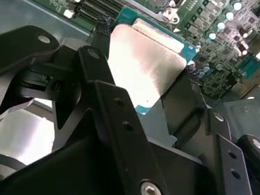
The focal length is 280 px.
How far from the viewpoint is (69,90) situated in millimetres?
105

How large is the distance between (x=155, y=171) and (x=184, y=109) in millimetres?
70

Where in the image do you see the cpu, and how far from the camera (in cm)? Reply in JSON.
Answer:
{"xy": [144, 64], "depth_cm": 14.5}

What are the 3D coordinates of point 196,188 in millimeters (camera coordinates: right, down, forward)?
(19, 26, 81)

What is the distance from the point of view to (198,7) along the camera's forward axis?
11.79 inches

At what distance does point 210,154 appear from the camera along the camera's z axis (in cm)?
9.5

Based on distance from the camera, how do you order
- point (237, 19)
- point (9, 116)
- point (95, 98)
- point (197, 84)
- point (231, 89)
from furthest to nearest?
point (9, 116), point (231, 89), point (237, 19), point (197, 84), point (95, 98)

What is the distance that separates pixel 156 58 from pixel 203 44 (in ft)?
0.655

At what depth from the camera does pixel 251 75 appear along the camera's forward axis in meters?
0.334

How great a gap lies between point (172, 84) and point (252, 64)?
21.9cm

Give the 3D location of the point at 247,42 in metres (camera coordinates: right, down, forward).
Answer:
(0.137, -0.063, 0.322)

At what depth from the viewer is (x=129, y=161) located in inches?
2.68

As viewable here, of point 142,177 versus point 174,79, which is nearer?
point 142,177

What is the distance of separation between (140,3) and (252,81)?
160mm

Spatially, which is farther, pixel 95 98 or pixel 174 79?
pixel 174 79

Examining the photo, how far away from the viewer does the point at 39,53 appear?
9.5cm

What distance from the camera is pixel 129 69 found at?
146 millimetres

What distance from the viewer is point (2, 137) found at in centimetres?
36.4
